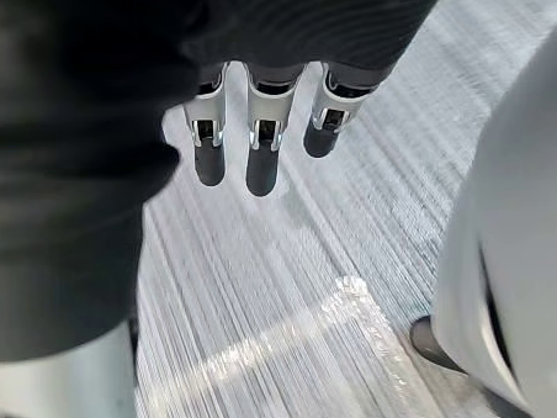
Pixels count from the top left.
[INFO] proximity winner point x=72, y=413 vs point x=260, y=266: Point x=72, y=413
[INFO] point x=153, y=360/point x=322, y=402 closer to camera: Point x=322, y=402
[INFO] point x=216, y=395 depth (from camera): 0.557 m
[INFO] distance point x=153, y=360 to point x=216, y=395: 0.127 m
[INFO] point x=213, y=165 depth: 0.166 m
[INFO] true distance point x=72, y=413 to point x=279, y=307: 0.507 m
[INFO] d(point x=213, y=165, point x=322, y=402): 0.442 m
[INFO] point x=279, y=307 camera depth: 0.546 m
